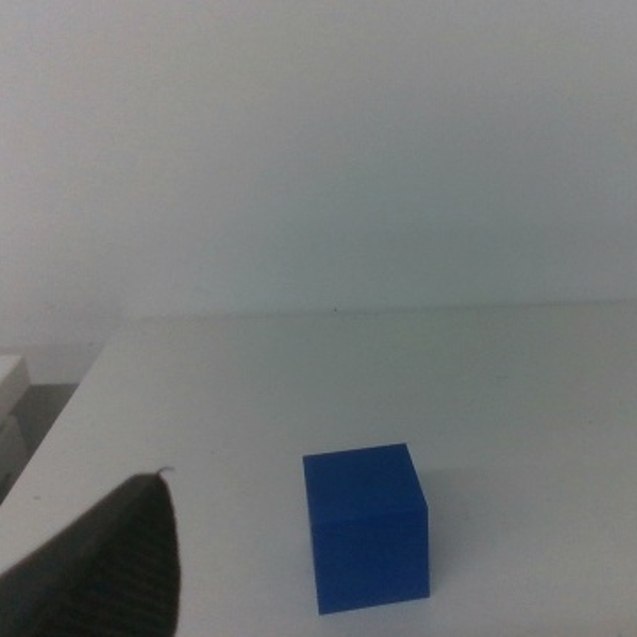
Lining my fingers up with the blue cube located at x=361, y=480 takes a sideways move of 1.7 centimeters left.
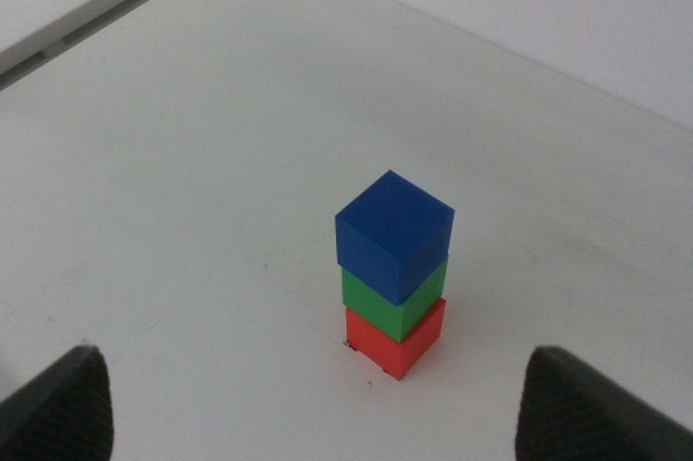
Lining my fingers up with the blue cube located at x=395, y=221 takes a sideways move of 6.0 centimeters right.
